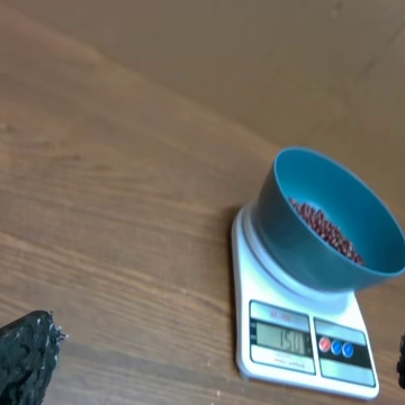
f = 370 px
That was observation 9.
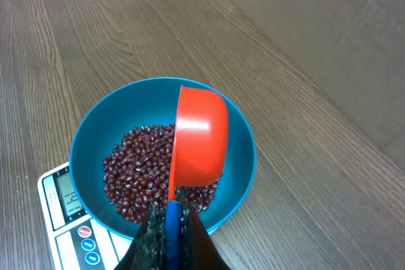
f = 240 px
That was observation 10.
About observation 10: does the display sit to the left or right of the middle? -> left
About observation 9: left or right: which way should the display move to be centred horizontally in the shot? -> left
